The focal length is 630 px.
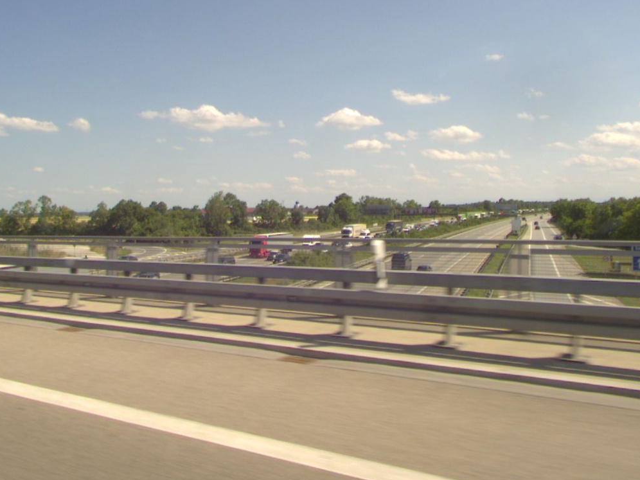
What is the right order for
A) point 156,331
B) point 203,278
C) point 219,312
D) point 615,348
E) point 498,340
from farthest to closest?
point 203,278, point 219,312, point 156,331, point 498,340, point 615,348

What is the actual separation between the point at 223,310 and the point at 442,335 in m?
3.69

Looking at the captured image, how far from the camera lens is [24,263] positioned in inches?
444

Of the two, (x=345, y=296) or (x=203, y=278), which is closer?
(x=345, y=296)

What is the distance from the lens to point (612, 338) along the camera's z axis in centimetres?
638

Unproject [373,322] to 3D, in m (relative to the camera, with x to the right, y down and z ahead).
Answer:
(0.72, 1.09, 8.85)

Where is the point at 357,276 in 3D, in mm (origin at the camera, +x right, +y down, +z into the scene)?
(454, 433, 7934)

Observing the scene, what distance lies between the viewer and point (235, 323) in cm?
903

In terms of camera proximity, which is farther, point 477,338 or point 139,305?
point 139,305

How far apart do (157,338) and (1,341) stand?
2.06 m

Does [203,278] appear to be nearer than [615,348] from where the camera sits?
No

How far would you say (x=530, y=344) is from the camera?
296 inches

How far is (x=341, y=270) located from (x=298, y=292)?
0.61m

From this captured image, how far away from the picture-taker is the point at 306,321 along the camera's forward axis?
9116mm

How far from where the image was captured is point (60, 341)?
8.16 metres

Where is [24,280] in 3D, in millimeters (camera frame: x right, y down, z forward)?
(-5350, 705, 11014)

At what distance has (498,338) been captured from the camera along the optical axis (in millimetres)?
7864

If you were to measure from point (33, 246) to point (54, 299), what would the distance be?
69.5 inches

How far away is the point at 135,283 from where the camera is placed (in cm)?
949

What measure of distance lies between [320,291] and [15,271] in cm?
753

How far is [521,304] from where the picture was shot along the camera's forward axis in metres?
6.76

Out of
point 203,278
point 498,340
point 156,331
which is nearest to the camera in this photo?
point 498,340

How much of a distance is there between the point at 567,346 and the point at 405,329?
1.97 m
